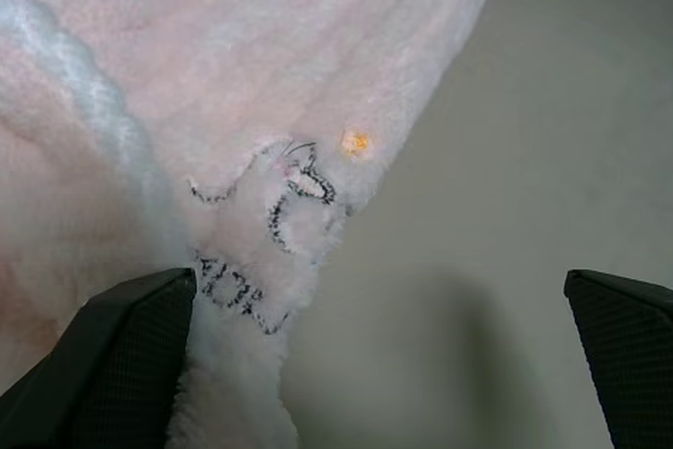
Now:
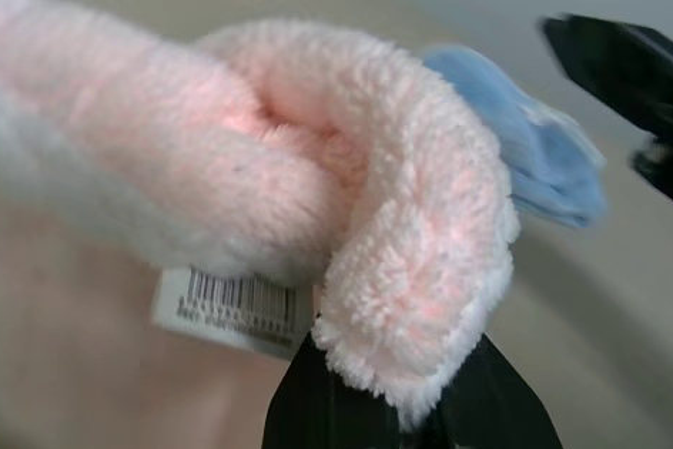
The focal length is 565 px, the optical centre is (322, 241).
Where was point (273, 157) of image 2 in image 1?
moved
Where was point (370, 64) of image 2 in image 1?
moved
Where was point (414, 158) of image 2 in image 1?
moved
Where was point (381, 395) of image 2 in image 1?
moved
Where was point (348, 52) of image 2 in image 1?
moved
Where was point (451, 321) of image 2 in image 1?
moved
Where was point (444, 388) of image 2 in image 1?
moved
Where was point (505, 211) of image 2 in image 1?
moved
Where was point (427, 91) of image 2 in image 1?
moved
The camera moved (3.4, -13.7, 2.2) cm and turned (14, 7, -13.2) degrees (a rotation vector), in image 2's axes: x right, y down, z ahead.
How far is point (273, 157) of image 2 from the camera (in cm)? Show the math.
Match in image 1: it moved, so can't triangulate
Depth ≈ 7.8 cm
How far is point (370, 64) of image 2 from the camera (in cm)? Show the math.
Match in image 1: it moved, so can't triangulate
Depth ≈ 7.8 cm
